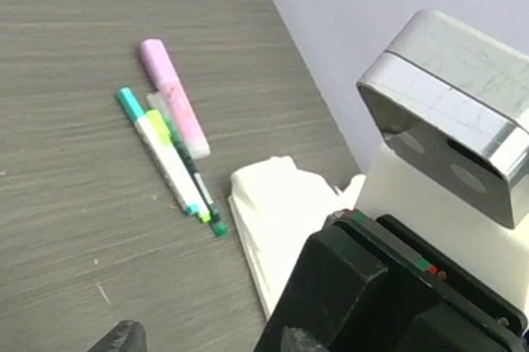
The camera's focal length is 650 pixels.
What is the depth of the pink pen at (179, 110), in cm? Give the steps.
Real size ≈ 11.8 cm
Edge pixels: (147, 39), (200, 157)
Size in the image = √((200 − 147)² + (157 − 39)²) = 129 px
Distance from the camera = focal length × real size / size in the image = 650 × 11.8 / 129 = 59.5 cm
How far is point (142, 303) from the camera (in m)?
0.490
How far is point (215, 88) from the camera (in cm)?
64.0
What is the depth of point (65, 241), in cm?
47.0
